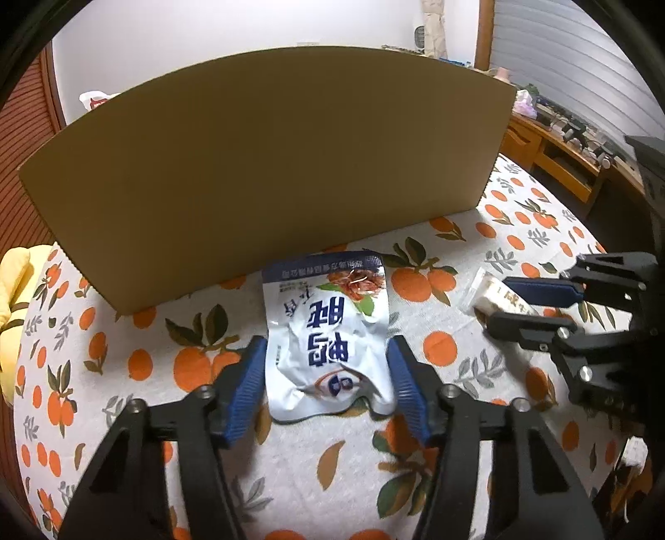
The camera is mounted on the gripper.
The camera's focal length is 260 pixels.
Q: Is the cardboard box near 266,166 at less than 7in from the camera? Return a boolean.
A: true
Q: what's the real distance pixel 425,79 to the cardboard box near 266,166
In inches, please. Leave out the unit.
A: 3.6
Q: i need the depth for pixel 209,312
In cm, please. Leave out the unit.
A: 13.6
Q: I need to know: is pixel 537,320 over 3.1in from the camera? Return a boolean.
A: true
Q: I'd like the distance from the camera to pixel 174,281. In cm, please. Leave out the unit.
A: 13.0
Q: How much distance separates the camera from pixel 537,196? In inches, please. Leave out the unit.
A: 9.3
